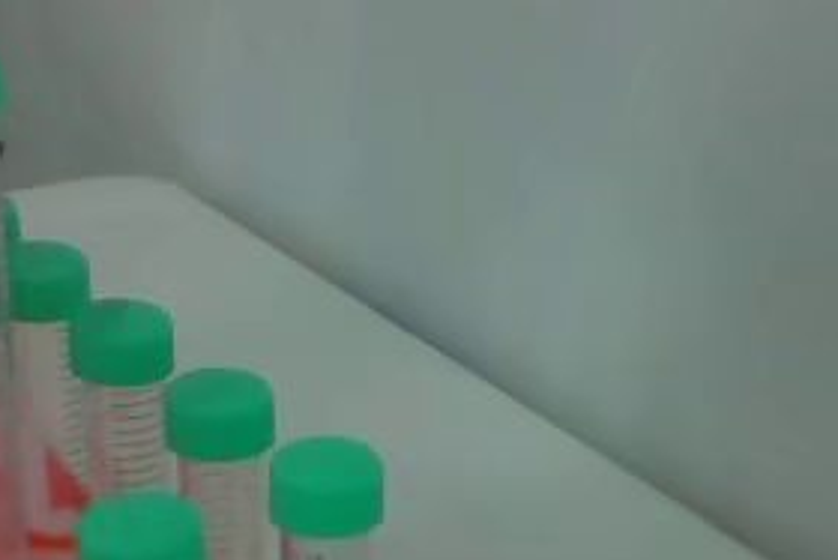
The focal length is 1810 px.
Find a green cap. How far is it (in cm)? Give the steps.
Pixel: (330, 477)
Endpoints: (270, 488), (381, 488)
Size in pixels = 381 − 270 = 111 px
True size ≈ 1.9 cm
Distance from the camera = focal length × true size ÷ size in pixels = 1810 × 1.9 ÷ 111 = 31.0 cm
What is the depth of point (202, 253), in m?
0.677
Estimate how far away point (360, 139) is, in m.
0.637
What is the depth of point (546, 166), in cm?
56.2
